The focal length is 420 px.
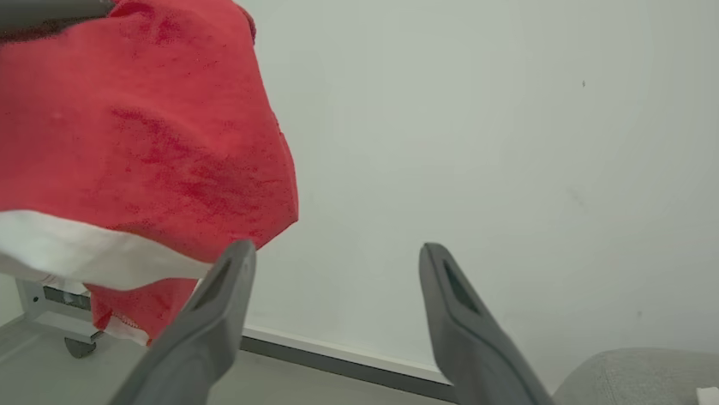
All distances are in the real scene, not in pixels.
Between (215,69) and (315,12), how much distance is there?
54.1 cm

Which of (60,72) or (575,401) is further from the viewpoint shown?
(575,401)

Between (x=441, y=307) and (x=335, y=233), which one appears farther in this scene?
(x=335, y=233)

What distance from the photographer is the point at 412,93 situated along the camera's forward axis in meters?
0.660

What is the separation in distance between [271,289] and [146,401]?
80.3 centimetres

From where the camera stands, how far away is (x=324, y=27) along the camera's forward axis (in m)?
0.670

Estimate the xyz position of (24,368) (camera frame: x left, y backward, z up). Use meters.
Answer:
(0.699, -0.806, -0.345)

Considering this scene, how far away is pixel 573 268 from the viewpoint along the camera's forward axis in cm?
66.1

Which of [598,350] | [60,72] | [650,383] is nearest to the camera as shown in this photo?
[60,72]

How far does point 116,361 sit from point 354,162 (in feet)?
2.179

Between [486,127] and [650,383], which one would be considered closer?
[650,383]

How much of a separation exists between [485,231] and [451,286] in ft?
2.039

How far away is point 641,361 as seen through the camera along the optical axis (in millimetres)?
417

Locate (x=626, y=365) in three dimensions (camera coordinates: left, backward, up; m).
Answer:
(-0.271, -0.418, -0.166)

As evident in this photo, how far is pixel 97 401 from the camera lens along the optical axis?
73.7 centimetres

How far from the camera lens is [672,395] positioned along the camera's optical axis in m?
0.358

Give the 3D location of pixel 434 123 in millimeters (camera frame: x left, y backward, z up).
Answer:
(-115, -664, 122)

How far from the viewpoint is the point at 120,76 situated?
0.166 m

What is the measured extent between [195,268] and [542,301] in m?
0.647

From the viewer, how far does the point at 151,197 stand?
0.519ft

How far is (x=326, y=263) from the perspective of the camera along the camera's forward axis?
0.786m

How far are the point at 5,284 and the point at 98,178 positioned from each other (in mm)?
917

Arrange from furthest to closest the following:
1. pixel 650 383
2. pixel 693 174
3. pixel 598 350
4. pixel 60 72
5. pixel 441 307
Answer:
pixel 598 350 > pixel 693 174 > pixel 650 383 > pixel 60 72 > pixel 441 307
